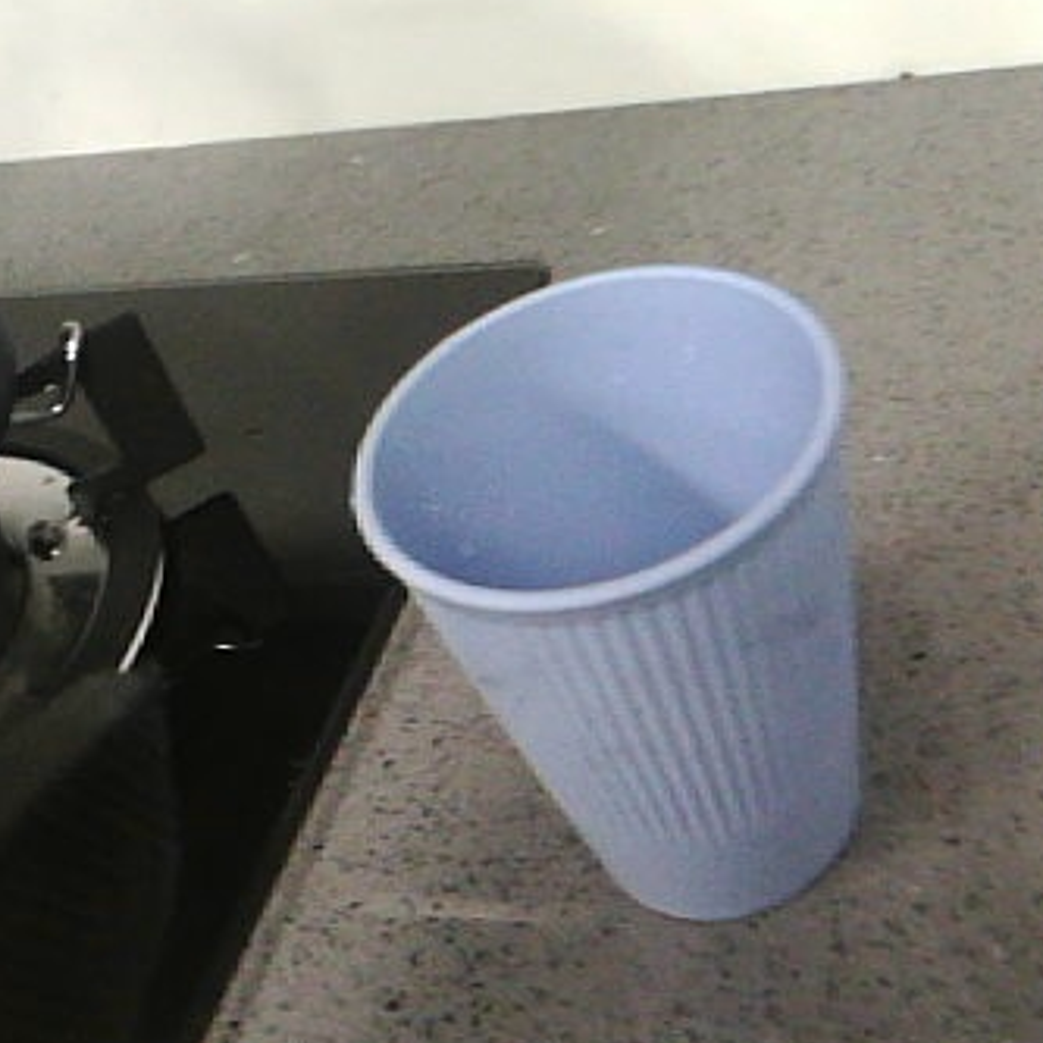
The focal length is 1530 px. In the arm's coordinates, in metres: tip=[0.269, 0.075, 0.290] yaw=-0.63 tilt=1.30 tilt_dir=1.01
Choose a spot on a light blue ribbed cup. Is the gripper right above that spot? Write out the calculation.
Light blue ribbed cup: at (602, 480)
Where the gripper would land: below the image
Error right in the image ≈ -0.044 m
Error up in the image ≈ 0.151 m
Image right, in the arm's axes = (cos(yaw), sin(yaw)) = (cos(-0.63), sin(-0.63)) = (0.808, -0.589)
Image up, in the arm's axes = (-sin(yaw), cos(yaw)) = (0.589, 0.808)
Move = error right × image right + error up × image up = -0.044 × (0.808, -0.589) + 0.151 × (0.589, 0.808) = (0.053, 0.148) m
Goal = tip + move = (0.269, 0.075) + (0.053, 0.148) = (0.322, 0.223) m
Length of the move = √(0.053² + 0.148²) = 0.157 m
Lined up (within 0.02 m)? 0.157 ≥ 0.02, so no
